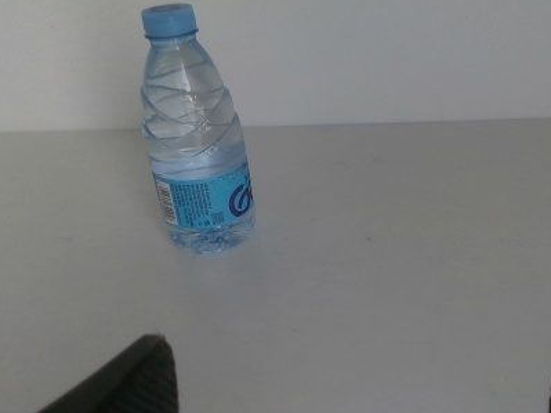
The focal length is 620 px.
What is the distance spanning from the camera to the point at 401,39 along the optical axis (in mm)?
591

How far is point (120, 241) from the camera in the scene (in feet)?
1.587

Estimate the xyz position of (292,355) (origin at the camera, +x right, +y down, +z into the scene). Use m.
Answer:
(0.009, 0.083, 0.347)

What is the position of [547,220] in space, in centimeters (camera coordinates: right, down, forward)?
(19.8, 1.0, 44.2)

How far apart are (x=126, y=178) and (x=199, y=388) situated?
0.979 ft

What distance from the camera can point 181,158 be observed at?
39.8 cm

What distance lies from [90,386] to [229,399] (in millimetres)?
238

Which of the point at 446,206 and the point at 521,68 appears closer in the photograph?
the point at 446,206

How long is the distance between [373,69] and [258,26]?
0.390ft

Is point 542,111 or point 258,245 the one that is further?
point 542,111

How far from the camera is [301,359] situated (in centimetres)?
34.3

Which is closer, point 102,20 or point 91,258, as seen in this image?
point 91,258

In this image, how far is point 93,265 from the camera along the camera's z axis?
1.497 ft

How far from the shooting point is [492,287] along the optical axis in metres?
0.380

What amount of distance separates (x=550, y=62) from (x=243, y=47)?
11.61 inches

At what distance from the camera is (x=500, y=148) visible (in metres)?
0.571

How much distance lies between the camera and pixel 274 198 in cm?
52.3
